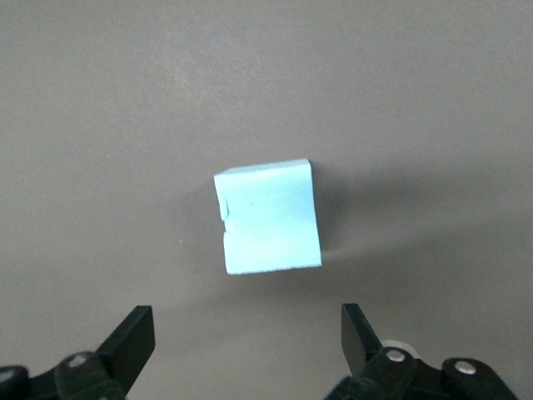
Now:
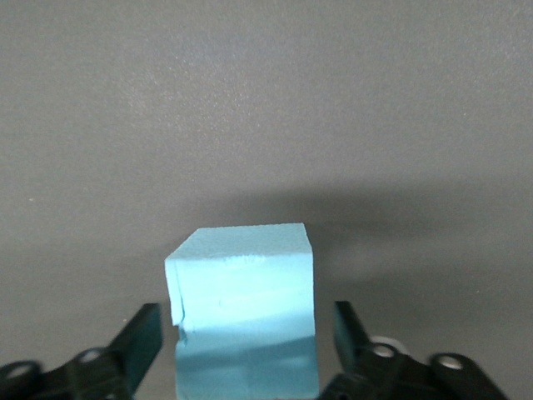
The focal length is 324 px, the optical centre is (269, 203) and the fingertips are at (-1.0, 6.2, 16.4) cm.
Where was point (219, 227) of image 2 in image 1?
[246, 165]
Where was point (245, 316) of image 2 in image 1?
[269, 210]
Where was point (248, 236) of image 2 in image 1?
[268, 166]
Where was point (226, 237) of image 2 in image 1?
[252, 167]
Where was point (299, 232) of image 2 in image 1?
[303, 161]
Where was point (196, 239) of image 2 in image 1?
[231, 170]
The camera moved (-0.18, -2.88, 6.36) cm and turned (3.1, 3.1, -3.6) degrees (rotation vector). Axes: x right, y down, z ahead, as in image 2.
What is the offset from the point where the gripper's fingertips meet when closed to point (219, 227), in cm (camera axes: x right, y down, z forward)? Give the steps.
Same point in image 1: (246, 165)
Lens distortion: small
Corrected for the turn = (246, 165) rotated by (-3.1, -3.1, 3.6) degrees = (230, 181)
Shift in y = 181 - 227 = -46 px
Pixels from centre = 181 - 203 = -22 px
Depth = (focal length * move down - pixels from centre * move ahead) / shift = (324 * (-2.88) - (-22) * 6.36) / (-46) = (-933.12 - (-139.92)) / (-46) = -793.2 / (-46) = 17.2 cm
Right of the camera = (x - centre x) * depth / focal length = (219 - 269) * 17.2 / 324 = -2.7 cm
Down from the camera = (y - centre y) * depth / focal length = (227 - 203) * 17.2 / 324 = 1.3 cm
Offset = (right, down, depth) - fingertips = (-2.7, 1.3, 17.2) - (-1.0, 6.2, 16.4) = (-1.7, -4.9, 0.8) cm
Would the fingertips close on that exact spot? no
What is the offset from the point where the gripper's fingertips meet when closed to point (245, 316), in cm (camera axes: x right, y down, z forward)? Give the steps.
Same point in image 1: (269, 210)
Lens distortion: small
Corrected for the turn = (269, 210) rotated by (-3.1, -3.1, 3.6) degrees = (250, 227)
Shift in y = 227 - 316 = -89 px
Pixels from centre = 227 - 203 = 24 px
Depth = (focal length * move down - pixels from centre * move ahead) / shift = (324 * (-2.88) - 24 * 6.36) / (-89) = (-933.12 - 152.64) / (-89) = -1085.76 / (-89) = 12.2 cm
Right of the camera = (x - centre x) * depth / focal length = (245 - 269) * 12.2 / 324 = -0.9 cm
Down from the camera = (y - centre y) * depth / focal length = (316 - 203) * 12.2 / 324 = 4.3 cm
Offset = (right, down, depth) - fingertips = (-0.9, 4.3, 12.2) - (-1.0, 6.2, 16.4) = (0.1, -1.9, -4.2) cm
Would the fingertips close on that exact spot? no
